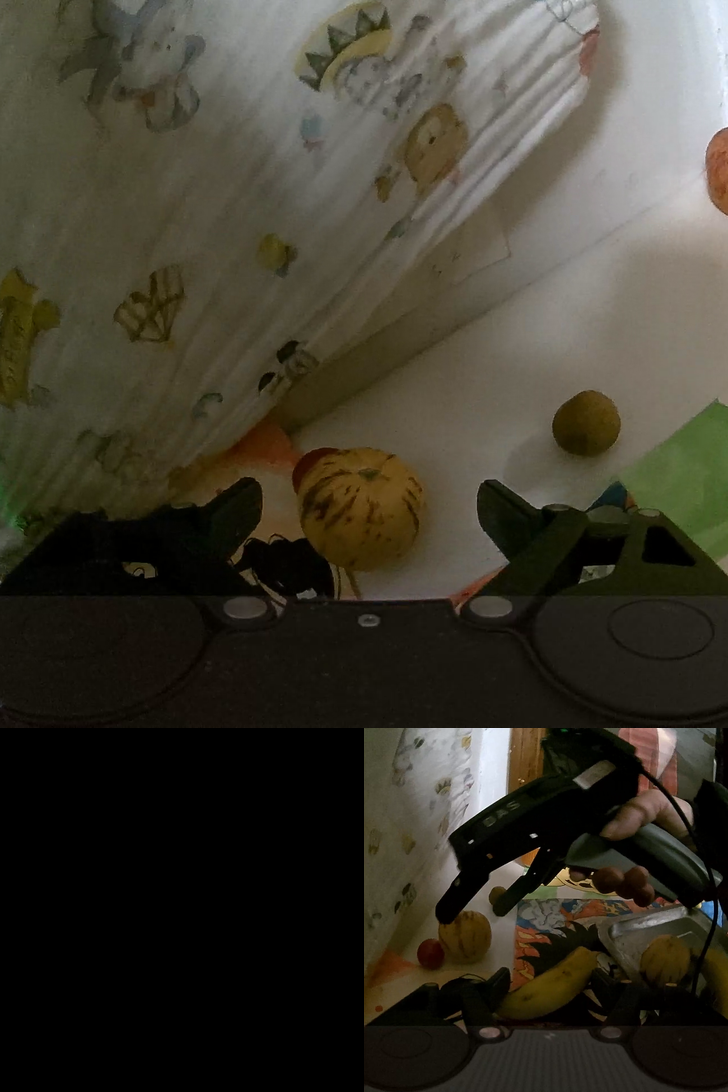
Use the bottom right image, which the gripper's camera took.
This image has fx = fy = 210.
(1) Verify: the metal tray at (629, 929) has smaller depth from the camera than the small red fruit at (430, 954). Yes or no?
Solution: No
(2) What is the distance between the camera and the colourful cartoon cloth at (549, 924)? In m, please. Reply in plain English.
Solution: It's 0.258 meters away.
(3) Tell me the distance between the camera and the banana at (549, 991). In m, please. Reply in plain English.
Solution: It's 0.140 meters away.
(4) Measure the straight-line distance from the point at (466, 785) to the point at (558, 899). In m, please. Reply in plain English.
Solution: That's roughly 0.234 meters.
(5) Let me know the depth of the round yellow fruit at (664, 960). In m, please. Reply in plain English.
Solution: 0.162 meters, roughly.
